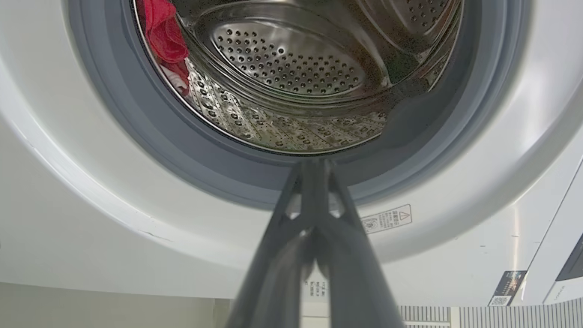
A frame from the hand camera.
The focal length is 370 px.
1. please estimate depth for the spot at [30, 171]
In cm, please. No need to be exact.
36 cm
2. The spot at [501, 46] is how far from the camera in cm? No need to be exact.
26 cm
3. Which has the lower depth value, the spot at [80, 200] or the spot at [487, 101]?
the spot at [487, 101]
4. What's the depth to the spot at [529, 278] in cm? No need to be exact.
38 cm
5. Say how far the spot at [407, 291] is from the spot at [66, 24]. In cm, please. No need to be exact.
41 cm
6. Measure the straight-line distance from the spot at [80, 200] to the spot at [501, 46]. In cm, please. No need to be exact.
40 cm
